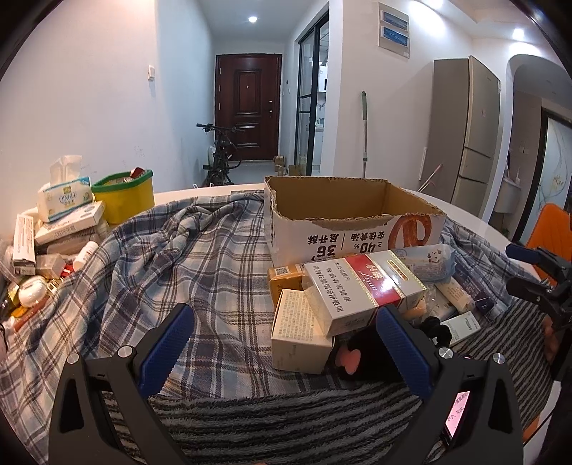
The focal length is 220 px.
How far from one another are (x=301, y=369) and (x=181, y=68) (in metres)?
2.21

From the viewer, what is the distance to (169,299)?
22.0 centimetres

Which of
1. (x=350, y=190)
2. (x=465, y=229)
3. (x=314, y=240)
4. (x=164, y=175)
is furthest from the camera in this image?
(x=164, y=175)

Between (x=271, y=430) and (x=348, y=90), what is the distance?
177.7 centimetres

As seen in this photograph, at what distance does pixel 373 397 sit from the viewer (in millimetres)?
113

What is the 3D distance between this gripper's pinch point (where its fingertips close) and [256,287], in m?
0.12

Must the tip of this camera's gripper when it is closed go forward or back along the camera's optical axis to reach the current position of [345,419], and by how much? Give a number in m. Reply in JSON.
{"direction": "back", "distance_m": 0.033}

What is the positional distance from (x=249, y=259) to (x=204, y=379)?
174 millimetres

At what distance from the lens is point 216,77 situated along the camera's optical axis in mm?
2986

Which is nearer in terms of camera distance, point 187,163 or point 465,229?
point 465,229

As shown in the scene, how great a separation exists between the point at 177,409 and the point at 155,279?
0.559ft

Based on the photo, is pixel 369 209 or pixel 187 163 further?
pixel 187 163

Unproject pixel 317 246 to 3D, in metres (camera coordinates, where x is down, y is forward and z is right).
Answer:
(0.005, 0.203, 0.029)

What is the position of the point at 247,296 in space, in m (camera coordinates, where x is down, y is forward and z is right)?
(0.060, 0.237, -0.042)

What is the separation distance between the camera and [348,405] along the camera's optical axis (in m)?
0.11

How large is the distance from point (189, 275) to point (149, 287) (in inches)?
2.04

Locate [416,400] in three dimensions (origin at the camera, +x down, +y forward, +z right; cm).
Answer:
(11.6, 10.8, 9.6)

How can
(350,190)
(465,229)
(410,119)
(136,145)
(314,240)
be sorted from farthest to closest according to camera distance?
(410,119)
(136,145)
(465,229)
(350,190)
(314,240)

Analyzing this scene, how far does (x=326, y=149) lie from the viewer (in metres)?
1.72

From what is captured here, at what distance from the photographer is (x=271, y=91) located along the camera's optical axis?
332.7 cm

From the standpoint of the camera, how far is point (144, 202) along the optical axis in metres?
0.38

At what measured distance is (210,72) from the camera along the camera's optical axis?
8.372 ft

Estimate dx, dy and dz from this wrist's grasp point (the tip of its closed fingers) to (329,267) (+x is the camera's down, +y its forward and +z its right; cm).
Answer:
(-1.5, 3.6, 3.4)

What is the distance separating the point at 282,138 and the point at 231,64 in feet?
5.82

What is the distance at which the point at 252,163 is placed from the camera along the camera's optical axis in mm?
3854

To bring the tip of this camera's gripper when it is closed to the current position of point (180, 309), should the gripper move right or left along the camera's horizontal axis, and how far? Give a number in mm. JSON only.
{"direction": "left", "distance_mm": 51}

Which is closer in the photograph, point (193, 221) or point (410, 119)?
point (193, 221)
